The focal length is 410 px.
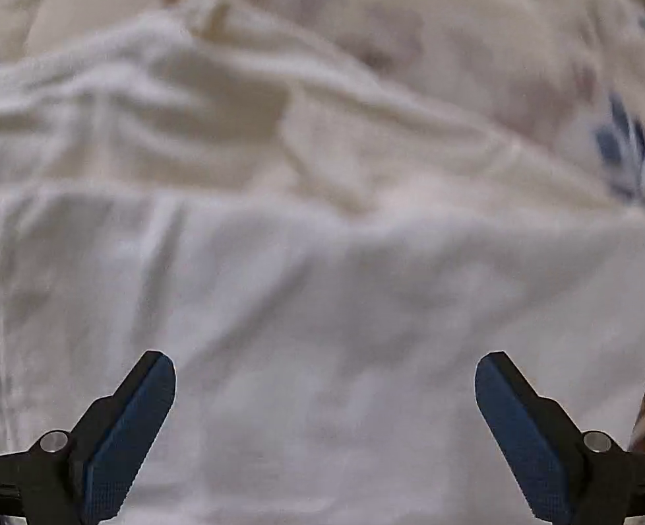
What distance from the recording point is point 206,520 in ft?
0.550

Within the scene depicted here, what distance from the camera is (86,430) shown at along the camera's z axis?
69 millimetres

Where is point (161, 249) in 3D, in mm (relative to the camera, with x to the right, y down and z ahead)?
(-66, -5, 160)

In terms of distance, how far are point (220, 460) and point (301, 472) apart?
1.45 inches

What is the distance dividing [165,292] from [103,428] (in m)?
0.097

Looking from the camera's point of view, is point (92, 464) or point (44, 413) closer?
point (92, 464)

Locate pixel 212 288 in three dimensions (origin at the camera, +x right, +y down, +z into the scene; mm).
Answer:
(-45, 11, 162)

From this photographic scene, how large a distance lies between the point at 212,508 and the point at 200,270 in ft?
0.380

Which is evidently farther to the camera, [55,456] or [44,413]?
[44,413]

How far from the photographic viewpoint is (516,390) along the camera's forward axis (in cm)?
8.8

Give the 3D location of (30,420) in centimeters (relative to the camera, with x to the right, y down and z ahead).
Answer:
(-14.6, 8.1, 15.7)

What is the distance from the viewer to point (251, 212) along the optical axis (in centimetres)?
15.9

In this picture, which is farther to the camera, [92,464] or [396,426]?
[396,426]

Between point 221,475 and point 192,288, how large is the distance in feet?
0.289

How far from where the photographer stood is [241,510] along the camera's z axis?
0.556 feet

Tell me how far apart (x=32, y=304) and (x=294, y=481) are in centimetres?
14.9

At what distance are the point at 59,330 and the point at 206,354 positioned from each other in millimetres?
76

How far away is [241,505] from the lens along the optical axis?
0.556 feet

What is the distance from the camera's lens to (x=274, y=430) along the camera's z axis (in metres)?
0.168

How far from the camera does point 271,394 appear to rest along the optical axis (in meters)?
0.168

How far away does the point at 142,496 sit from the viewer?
0.168 metres
